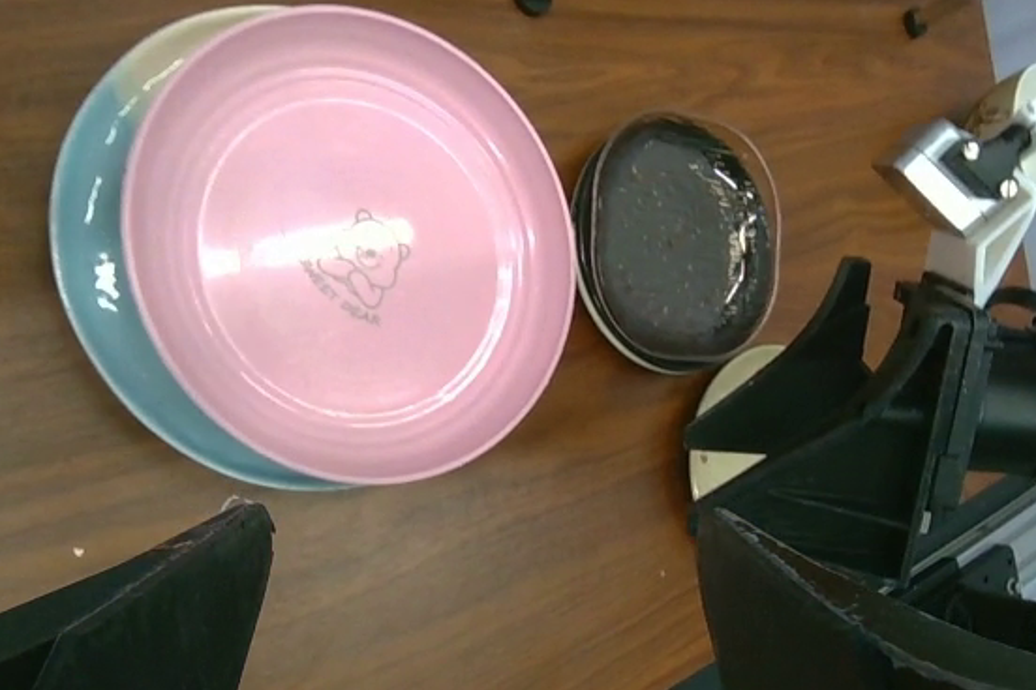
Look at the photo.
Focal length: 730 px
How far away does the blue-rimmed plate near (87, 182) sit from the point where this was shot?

about 10.4 inches

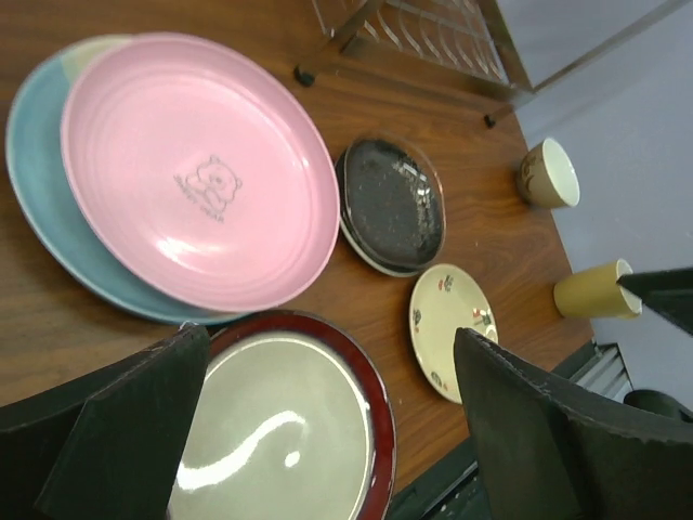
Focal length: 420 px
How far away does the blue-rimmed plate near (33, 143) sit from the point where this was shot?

about 9.1 inches

